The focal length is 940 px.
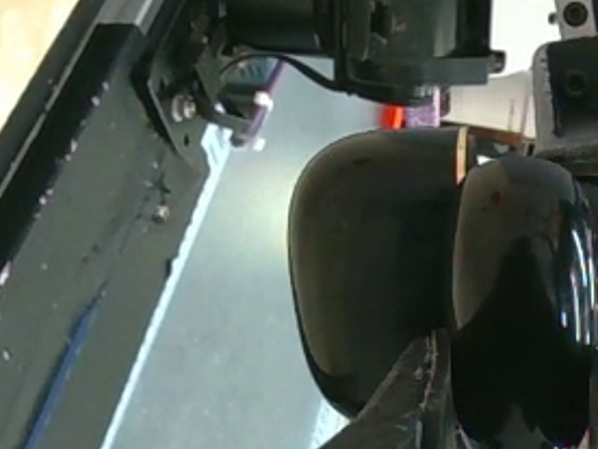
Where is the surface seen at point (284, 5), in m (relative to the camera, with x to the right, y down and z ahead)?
(-0.005, -0.114, 0.507)

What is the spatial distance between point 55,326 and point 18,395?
0.033 m

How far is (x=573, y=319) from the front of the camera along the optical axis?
0.127 meters

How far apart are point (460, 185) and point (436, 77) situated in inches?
13.71

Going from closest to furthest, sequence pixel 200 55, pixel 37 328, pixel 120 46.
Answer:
pixel 37 328 → pixel 120 46 → pixel 200 55

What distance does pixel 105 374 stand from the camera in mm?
466

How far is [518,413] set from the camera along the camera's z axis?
0.129 m

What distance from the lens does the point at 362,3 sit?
0.474 meters

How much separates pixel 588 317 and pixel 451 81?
0.365 metres

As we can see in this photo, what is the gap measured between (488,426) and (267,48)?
1.384 feet

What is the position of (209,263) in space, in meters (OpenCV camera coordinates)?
(-0.049, 0.023, 0.578)

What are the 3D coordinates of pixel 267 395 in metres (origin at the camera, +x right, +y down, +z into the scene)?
(-0.019, 0.125, 0.704)

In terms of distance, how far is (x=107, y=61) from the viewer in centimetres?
44.8

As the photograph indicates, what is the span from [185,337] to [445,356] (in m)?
0.434

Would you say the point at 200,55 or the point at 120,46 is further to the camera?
the point at 200,55

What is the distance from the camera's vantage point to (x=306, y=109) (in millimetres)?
730

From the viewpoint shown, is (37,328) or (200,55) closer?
(37,328)

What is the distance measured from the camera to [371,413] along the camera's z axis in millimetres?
109

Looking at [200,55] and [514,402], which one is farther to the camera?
[200,55]

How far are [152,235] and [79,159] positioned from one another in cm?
7.8

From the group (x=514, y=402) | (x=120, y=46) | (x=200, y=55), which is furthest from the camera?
(x=200, y=55)

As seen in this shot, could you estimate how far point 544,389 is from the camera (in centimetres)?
12.8

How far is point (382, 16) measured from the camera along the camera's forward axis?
0.470 m
